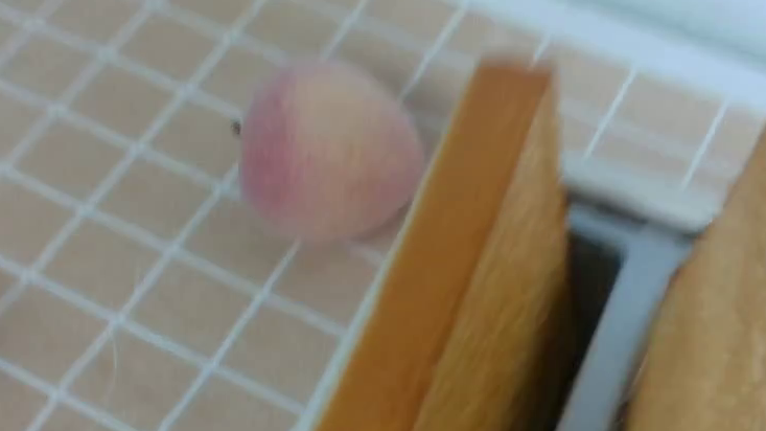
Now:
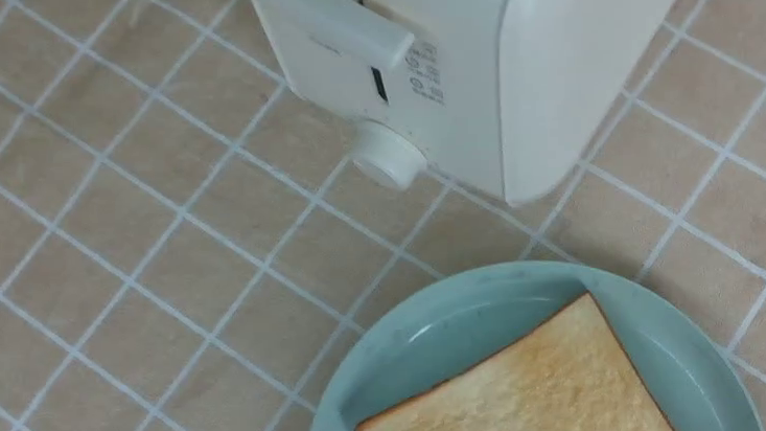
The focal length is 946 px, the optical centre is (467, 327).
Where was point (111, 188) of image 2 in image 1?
out of view
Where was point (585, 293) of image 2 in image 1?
out of view
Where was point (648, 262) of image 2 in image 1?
out of view
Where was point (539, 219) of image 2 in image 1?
out of view
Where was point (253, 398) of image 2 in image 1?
out of view
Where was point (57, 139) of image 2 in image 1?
out of view
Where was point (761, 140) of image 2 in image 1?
out of view
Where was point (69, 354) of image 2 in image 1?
out of view
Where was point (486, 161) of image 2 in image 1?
out of view
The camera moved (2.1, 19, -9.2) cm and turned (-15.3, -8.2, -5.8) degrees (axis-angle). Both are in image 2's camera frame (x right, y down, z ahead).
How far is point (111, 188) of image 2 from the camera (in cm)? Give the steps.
In image 1: out of view, so can't triangulate
Depth: about 46.1 cm
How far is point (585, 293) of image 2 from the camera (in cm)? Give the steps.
In image 1: out of view, so can't triangulate
Depth: about 39.6 cm
